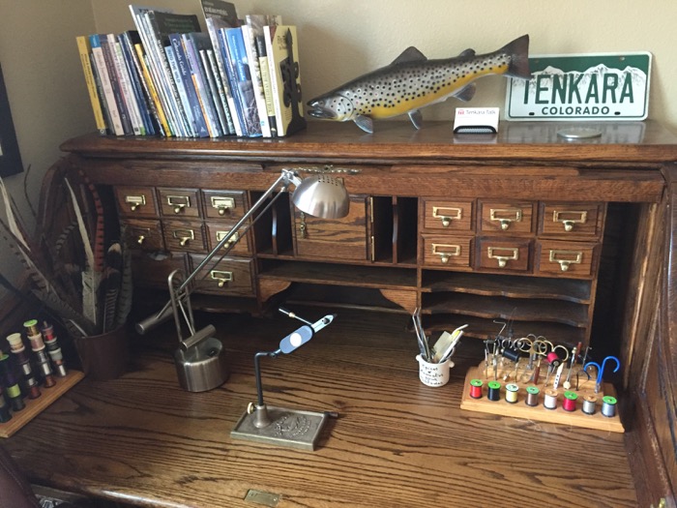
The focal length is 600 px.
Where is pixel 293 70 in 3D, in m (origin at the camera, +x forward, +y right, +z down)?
(1.37, -0.10, -0.42)

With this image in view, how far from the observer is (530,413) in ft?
3.77

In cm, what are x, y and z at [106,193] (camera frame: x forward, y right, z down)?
(152, -59, -16)

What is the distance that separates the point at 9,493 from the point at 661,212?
3.92 ft

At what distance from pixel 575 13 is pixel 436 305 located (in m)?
0.73

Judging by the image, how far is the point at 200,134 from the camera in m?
1.39

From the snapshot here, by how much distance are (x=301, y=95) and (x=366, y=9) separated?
0.27m

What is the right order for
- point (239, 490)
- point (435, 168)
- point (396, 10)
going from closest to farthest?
point (239, 490), point (435, 168), point (396, 10)

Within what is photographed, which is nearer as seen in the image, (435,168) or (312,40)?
(435,168)

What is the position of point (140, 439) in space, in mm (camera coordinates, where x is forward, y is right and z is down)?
(1146, -381, 357)

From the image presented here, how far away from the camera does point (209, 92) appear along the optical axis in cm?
134

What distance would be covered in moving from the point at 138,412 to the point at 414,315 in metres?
0.61

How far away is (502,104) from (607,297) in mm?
533

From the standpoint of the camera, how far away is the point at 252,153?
127 centimetres

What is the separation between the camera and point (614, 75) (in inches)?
53.2

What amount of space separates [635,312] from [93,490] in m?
1.06

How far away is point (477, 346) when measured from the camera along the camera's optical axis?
1396 millimetres

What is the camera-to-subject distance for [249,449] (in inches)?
43.6

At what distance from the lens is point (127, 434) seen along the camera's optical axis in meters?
1.16

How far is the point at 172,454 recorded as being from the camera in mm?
1103

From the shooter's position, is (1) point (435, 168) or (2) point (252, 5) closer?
(1) point (435, 168)

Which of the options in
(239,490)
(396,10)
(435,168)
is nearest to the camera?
(239,490)
